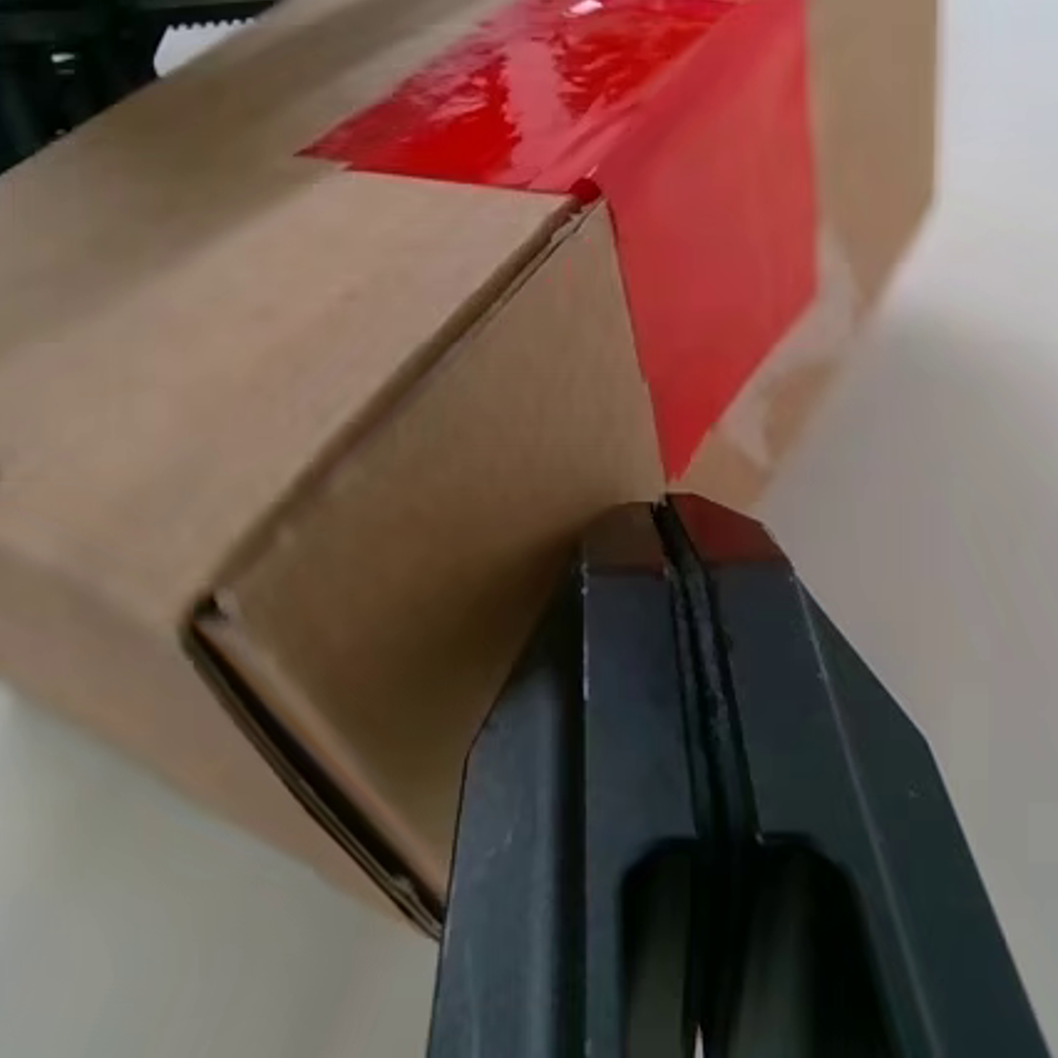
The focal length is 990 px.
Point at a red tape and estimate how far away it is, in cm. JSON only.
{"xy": [656, 100], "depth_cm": 9.2}
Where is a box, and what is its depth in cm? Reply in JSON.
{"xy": [237, 425], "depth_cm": 7.2}
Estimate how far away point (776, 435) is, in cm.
14.0
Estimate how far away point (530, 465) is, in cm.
8.6
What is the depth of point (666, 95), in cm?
9.3
